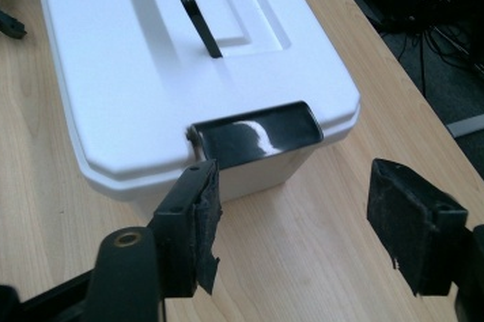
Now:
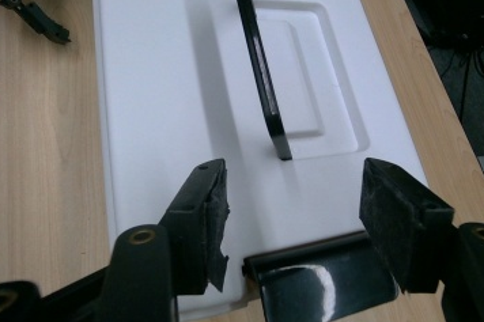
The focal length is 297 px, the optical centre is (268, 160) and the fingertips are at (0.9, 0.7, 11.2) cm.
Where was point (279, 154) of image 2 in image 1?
[209, 51]
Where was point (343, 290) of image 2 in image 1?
[274, 134]
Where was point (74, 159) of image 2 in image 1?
[43, 134]
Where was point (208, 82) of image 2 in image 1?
[142, 6]
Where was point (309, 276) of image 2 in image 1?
[241, 127]
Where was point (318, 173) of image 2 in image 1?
[247, 66]
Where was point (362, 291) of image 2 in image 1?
[291, 135]
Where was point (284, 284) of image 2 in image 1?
[219, 132]
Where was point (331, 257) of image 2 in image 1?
[260, 114]
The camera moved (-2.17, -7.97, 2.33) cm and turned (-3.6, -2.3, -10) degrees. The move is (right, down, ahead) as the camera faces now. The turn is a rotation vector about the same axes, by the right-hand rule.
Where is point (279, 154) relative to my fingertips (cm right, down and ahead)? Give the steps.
Same point in image 1: (209, 51)
Lens distortion: small
With the camera's turn undone = (209, 51) rotated by (3.6, 2.3, 10) degrees = (242, 22)
Parallax in y = 22 − 154 = -132 px
Pixels from centre = 22 − 160 = -138 px
Depth = (focal length × move down − pixels from centre × move ahead) / parallax = (297 × (-7.97) − (-138) × 2.33) / (-132) = (-2367.09 − (-321.54)) / (-132) = -2045.55 / (-132) = 15.5 cm
Right of the camera = (x − centre x) × depth / focal length = (279 − 268) × 15.5 / 297 = 0.6 cm
Down from the camera = (y − centre y) × depth / focal length = (154 − 160) × 15.5 / 297 = -0.3 cm
Offset = (right, down, depth) − fingertips = (0.6, -0.3, 15.5) − (0.9, 0.7, 11.2) = (-0.3, -1.0, 4.3) cm
Between the fingers? no
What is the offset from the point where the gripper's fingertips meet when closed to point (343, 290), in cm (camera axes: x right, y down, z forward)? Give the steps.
Same point in image 1: (274, 134)
Lens distortion: small
With the camera's turn undone = (274, 134) rotated by (3.6, 2.3, 10) degrees = (292, 118)
Parallax in y = 118 − 290 = -172 px
Pixels from centre = 118 − 160 = -42 px
Depth = (focal length × move down − pixels from centre × move ahead) / parallax = (297 × (-7.97) − (-42) × 2.33) / (-172) = (-2367.09 − (-97.86)) / (-172) = -2269.23 / (-172) = 13.2 cm
Right of the camera = (x − centre x) × depth / focal length = (343 − 268) × 13.2 / 297 = 3.3 cm
Down from the camera = (y − centre y) × depth / focal length = (290 − 160) × 13.2 / 297 = 5.8 cm
Offset = (right, down, depth) − fingertips = (3.3, 5.8, 13.2) − (0.9, 0.7, 11.2) = (2.4, 5.1, 2.0) cm
Between the fingers? no
